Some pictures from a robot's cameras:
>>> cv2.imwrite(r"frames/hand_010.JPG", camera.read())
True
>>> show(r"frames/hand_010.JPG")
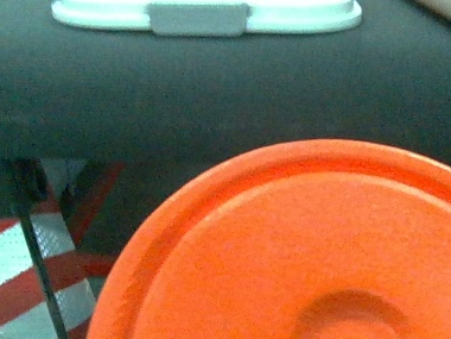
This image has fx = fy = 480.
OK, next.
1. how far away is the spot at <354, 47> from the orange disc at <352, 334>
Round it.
Approx. 25 centimetres.
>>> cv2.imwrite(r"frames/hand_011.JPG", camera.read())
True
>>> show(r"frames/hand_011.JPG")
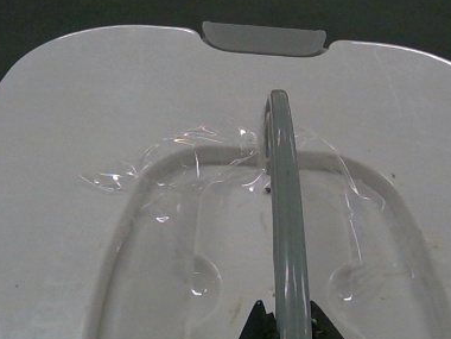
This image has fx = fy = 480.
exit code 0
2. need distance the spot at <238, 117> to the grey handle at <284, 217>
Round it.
Approx. 10 centimetres.
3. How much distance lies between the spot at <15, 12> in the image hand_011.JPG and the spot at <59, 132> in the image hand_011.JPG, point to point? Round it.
Approx. 62 centimetres.
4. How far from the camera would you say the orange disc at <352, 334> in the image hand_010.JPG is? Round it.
Approx. 7 centimetres.
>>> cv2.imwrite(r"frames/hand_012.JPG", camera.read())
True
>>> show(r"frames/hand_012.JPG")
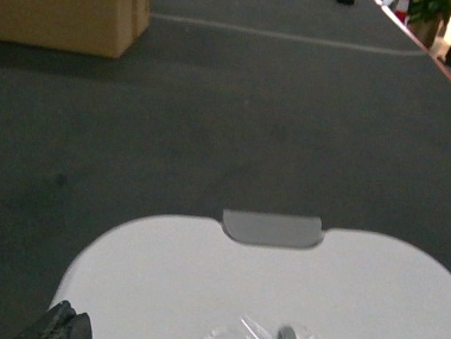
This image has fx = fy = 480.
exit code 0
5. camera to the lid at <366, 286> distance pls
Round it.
Approx. 26 centimetres.
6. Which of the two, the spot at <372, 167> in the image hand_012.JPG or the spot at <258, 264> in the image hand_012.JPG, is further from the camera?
The spot at <372, 167> in the image hand_012.JPG.
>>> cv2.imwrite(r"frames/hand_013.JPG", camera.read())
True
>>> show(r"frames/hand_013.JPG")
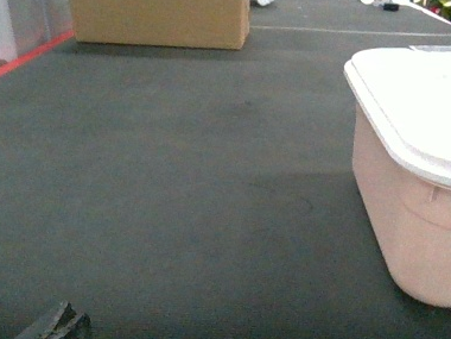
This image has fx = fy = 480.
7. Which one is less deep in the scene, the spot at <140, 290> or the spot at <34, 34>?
The spot at <140, 290>.
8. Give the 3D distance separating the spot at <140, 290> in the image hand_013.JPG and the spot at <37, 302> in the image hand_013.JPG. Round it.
Approx. 9 centimetres.
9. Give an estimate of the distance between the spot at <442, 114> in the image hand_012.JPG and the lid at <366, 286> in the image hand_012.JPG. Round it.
Approx. 84 centimetres.
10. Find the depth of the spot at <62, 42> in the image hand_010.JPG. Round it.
Approx. 30 centimetres.
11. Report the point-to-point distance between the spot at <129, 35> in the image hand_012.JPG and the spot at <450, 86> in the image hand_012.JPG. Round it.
Approx. 76 centimetres.
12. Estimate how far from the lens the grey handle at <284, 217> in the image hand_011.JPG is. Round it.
Approx. 10 centimetres.
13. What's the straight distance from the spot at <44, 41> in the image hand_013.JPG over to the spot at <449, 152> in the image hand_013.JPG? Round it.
Approx. 131 centimetres.
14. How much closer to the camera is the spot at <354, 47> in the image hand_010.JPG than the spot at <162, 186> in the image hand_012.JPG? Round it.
35 centimetres.
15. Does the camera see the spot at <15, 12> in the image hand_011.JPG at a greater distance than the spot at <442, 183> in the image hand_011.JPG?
Yes.
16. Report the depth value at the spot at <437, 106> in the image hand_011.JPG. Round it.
Approx. 21 centimetres.
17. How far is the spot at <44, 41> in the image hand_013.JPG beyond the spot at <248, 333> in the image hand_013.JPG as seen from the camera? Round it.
Approx. 99 centimetres.
